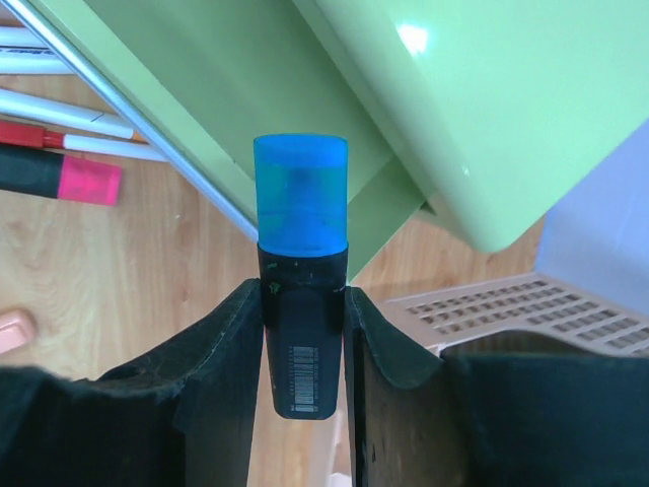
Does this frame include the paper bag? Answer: No.
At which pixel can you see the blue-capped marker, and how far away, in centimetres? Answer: 302,202, 11.8cm
